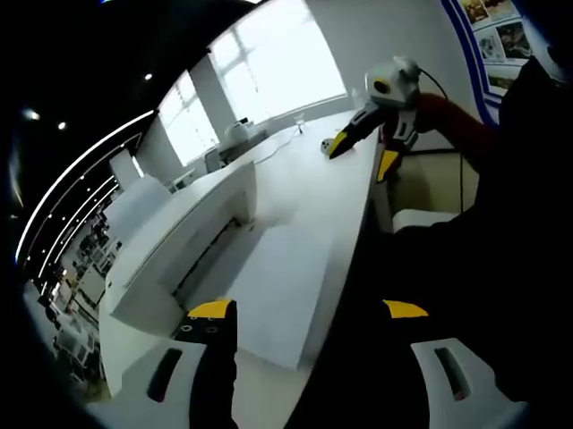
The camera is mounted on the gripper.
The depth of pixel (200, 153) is 131 in.
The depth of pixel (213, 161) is 94 in.
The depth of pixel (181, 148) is 134 in.
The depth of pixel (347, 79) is 69 in.
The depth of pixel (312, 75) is 74 in.
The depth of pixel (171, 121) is 119 in.
